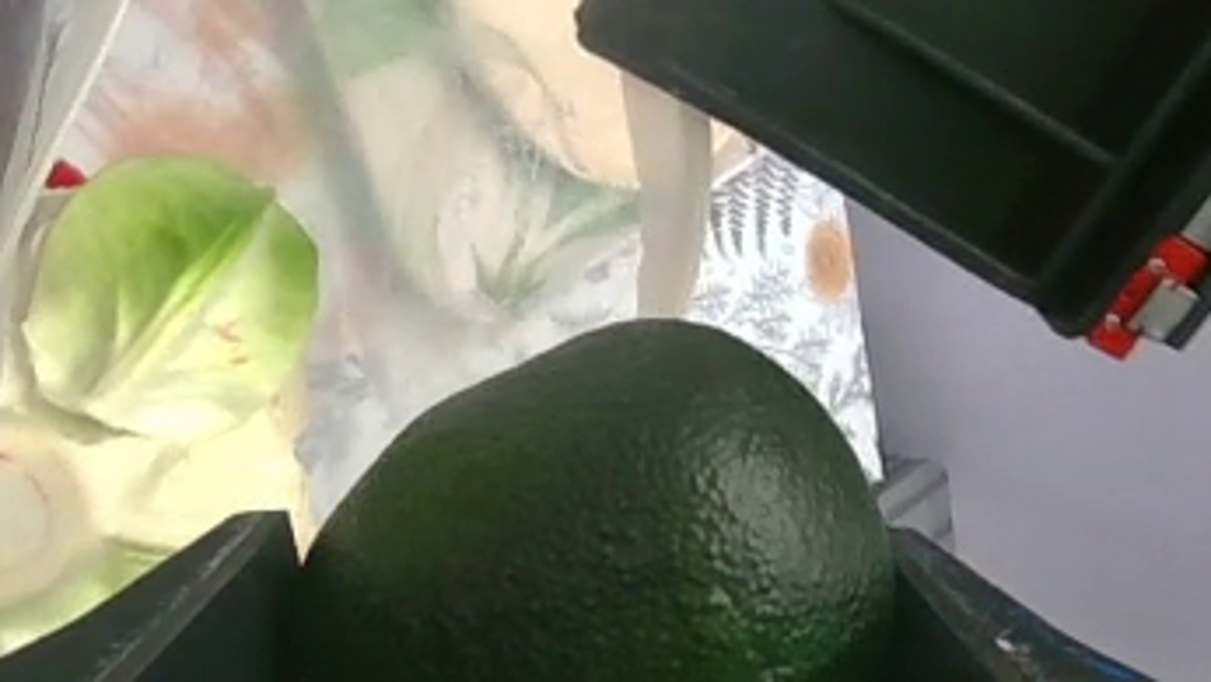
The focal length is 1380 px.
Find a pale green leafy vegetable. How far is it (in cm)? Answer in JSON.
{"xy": [176, 292], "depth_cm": 24.1}
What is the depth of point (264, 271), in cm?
25.3
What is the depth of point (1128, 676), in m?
0.10
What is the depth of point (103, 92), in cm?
39.7
